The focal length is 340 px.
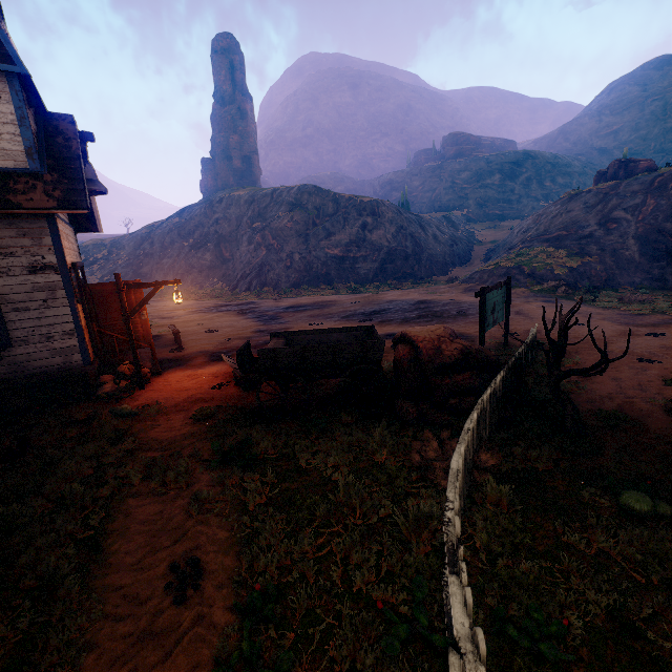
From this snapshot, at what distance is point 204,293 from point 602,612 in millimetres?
40368

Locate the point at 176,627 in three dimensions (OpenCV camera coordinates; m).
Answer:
(-1.58, 2.90, 3.34)

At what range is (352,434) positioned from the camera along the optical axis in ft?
21.8

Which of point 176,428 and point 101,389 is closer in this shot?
point 176,428

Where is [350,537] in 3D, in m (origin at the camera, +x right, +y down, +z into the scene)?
(0.17, 2.45, 4.09)

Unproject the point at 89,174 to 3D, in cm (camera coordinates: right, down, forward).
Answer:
(-726, -475, 991)

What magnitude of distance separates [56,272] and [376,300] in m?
19.1

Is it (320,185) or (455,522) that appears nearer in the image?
(455,522)

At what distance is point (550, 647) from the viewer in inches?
111

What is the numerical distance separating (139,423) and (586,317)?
57.6 ft

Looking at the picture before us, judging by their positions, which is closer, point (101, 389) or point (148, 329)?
point (101, 389)

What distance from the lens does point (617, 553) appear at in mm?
3771

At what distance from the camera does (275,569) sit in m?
3.86

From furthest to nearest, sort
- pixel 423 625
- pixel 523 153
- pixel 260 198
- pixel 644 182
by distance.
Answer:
pixel 523 153
pixel 260 198
pixel 644 182
pixel 423 625

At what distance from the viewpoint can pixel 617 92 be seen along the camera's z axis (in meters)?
69.9

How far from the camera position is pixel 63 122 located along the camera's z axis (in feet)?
30.7

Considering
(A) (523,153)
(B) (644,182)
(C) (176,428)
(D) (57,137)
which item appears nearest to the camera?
(C) (176,428)

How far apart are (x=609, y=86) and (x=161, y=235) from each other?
9847 cm

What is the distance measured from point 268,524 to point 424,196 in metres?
69.5

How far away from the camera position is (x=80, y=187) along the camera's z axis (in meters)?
8.27

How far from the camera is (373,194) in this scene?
74312mm

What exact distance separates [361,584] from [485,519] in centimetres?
181

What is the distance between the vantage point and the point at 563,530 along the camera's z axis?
413 cm
